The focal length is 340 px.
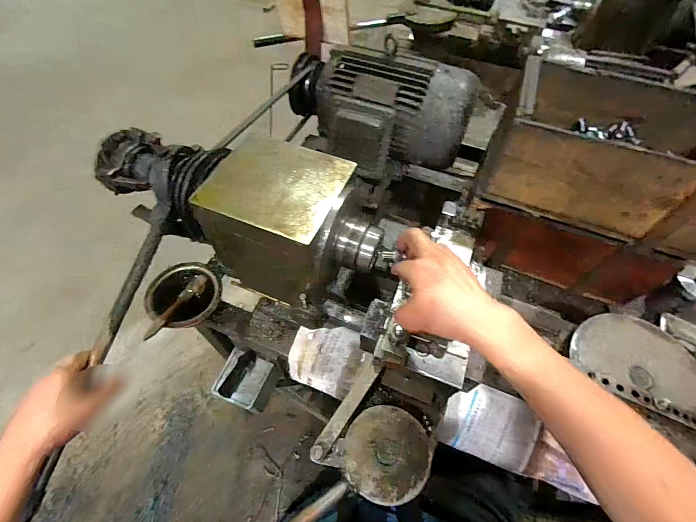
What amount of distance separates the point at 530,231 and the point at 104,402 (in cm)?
145.2

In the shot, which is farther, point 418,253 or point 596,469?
point 418,253

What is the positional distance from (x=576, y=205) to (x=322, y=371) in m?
0.509

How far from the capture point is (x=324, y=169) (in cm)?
46.3

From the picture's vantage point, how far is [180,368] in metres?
1.308

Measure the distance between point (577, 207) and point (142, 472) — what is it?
1.433m

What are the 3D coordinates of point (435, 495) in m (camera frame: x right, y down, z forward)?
(0.140, 0.374, 0.536)

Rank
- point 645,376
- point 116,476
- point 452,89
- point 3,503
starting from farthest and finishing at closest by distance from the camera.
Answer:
1. point 116,476
2. point 452,89
3. point 645,376
4. point 3,503

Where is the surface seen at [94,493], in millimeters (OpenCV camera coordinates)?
(-811, 743, 1075)

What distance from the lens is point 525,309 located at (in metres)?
0.539

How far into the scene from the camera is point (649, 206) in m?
0.498

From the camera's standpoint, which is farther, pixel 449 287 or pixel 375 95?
pixel 375 95

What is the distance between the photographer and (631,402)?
1.465 ft

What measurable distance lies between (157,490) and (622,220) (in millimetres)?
1429

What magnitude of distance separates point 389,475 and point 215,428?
39.36 inches

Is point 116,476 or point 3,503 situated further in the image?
point 116,476

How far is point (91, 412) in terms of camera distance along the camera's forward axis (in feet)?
3.825

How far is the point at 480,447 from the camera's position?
0.543 m

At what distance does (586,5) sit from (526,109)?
2.579 ft

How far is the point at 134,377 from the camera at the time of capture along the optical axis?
4.135ft

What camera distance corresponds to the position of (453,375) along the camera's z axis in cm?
40.6

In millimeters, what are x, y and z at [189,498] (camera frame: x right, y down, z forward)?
(-505, 756, 1068)

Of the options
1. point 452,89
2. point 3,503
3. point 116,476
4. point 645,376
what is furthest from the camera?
point 116,476
